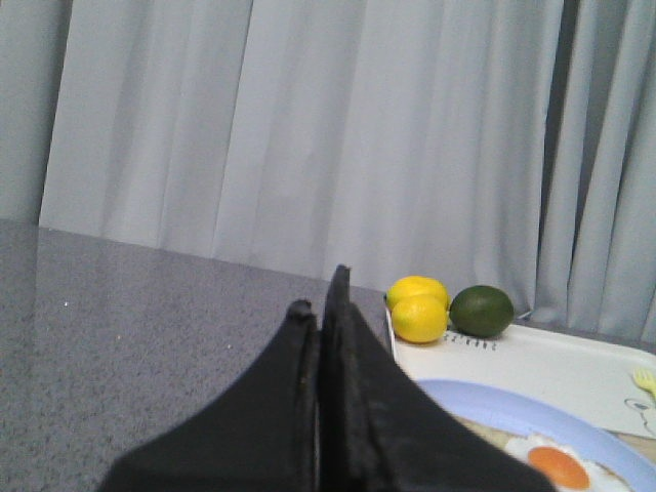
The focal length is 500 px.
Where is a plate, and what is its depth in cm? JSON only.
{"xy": [488, 405], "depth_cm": 44.3}
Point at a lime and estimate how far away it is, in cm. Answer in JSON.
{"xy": [482, 313], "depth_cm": 64.6}
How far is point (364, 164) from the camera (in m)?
0.79
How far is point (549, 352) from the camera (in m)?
0.66
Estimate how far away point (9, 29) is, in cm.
77.3
